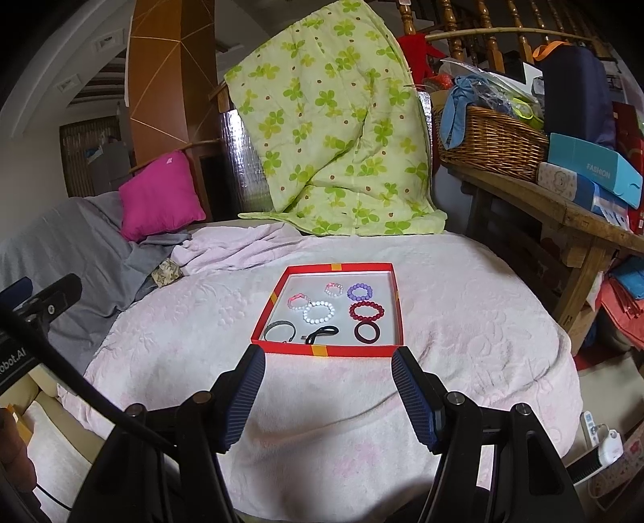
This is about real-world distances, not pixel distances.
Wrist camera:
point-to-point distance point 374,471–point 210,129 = 141.0 centimetres.
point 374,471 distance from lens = 24.7 centimetres.
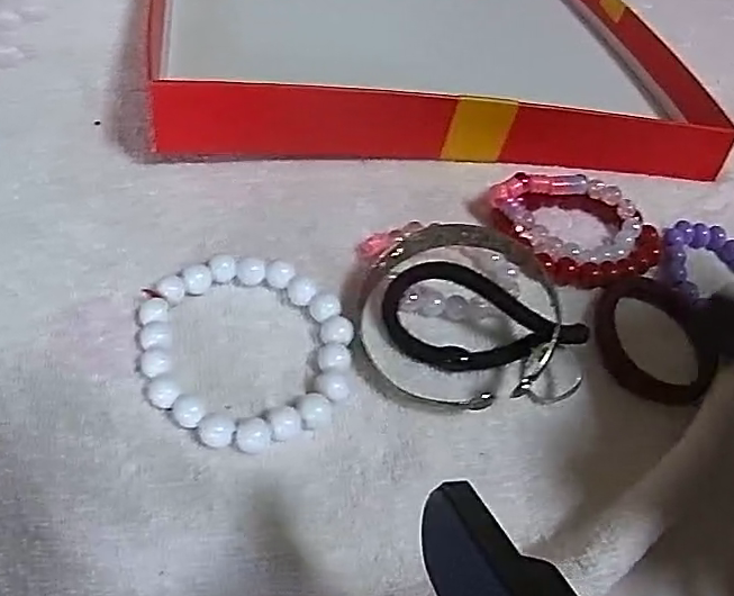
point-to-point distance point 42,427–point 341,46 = 23.2 centimetres.
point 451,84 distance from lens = 31.2 centimetres.
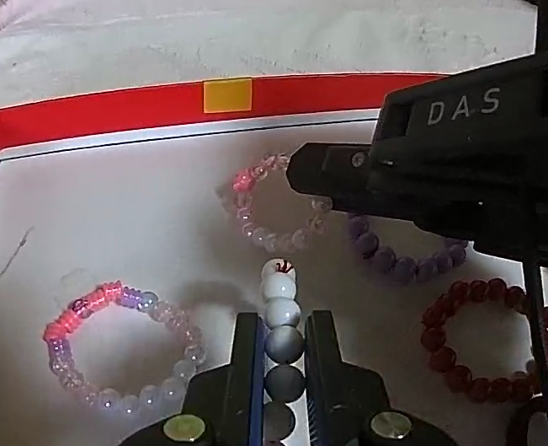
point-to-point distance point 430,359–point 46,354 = 14.0 centimetres.
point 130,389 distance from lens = 16.5 centimetres.
